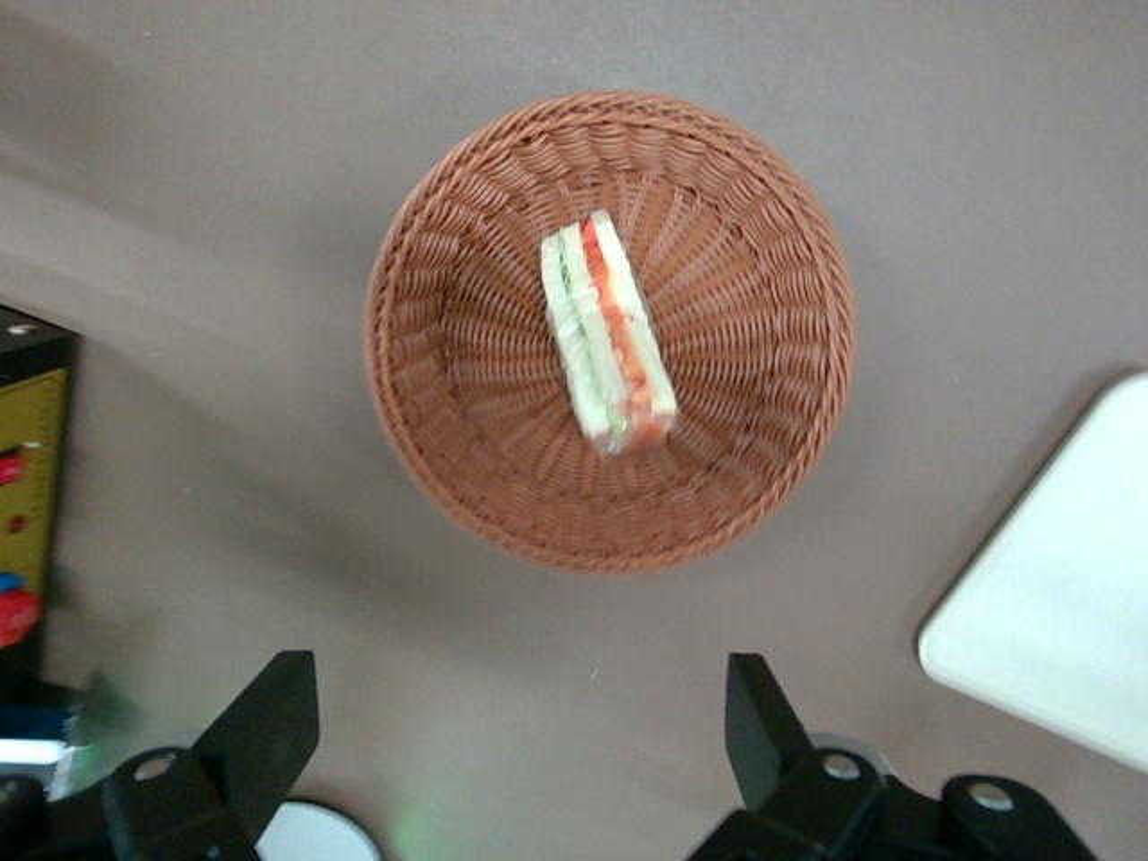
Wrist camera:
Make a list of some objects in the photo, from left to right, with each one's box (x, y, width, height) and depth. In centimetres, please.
black and yellow box: [0, 305, 77, 400], 46.0 cm
brown wicker basket: [366, 91, 488, 481], 44.0 cm
wrapped sandwich: [540, 210, 138, 244], 34.9 cm
white rectangular board: [918, 373, 230, 398], 52.0 cm

